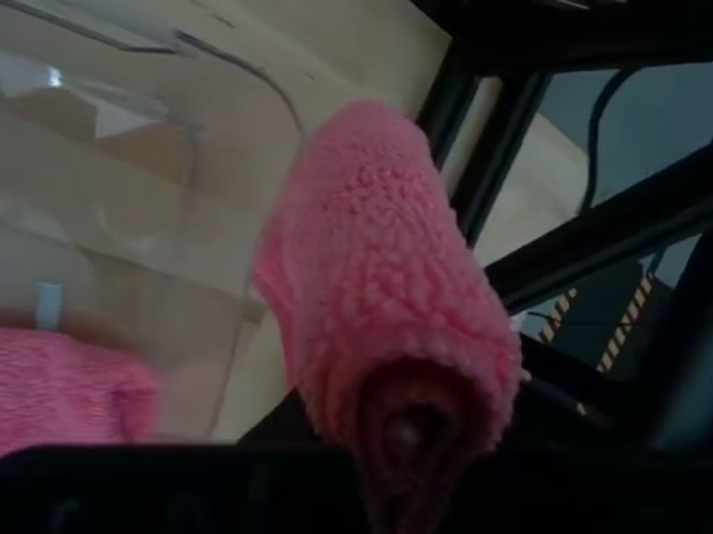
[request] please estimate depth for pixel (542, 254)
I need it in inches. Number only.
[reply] 7.5
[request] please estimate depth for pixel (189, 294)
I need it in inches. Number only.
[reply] 10.5
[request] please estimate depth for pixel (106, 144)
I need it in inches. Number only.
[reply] 8.9
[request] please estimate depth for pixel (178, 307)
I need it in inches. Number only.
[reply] 10.4
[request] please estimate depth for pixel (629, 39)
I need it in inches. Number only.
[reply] 8.9
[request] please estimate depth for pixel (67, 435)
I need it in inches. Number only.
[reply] 8.3
